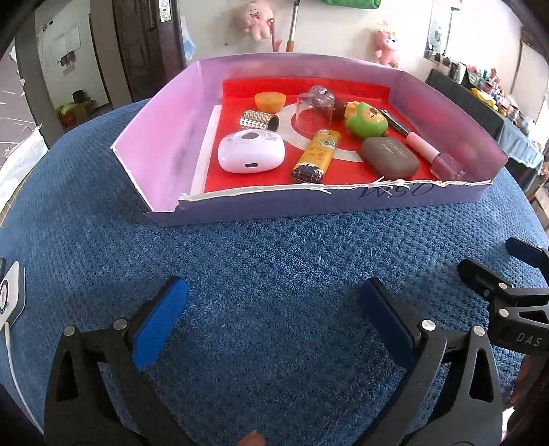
Would a person facing the camera need to reach to their left to get the purple tray seen at 161,144?
No
Which vertical edge of the picture, left or right, is furthest from the green toy?
Left
To centre the green toy by extending the frame, which side should I extend, right or left?
Right
Trimming one side off the image so that the purple tray seen at 161,144 stays in, which side goes, the left or right?
Right
To make the centring error on the brown case seen at 389,157 worse, should the camera be rotated left or right?
Left
